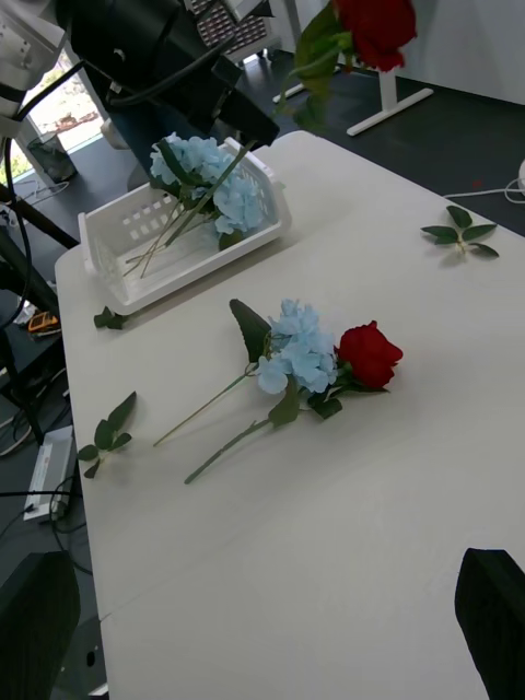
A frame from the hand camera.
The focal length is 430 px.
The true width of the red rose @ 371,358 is 0.055 meters.
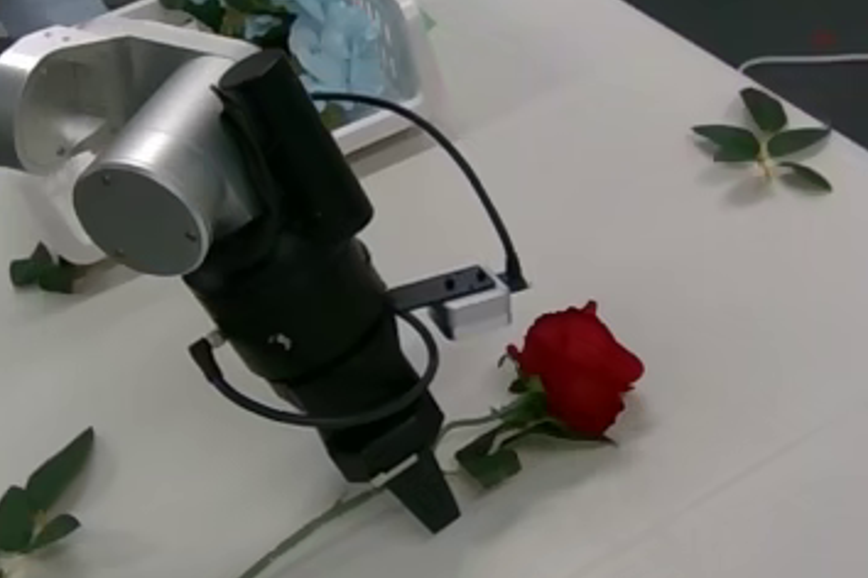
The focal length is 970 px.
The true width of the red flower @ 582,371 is 0.075 meters.
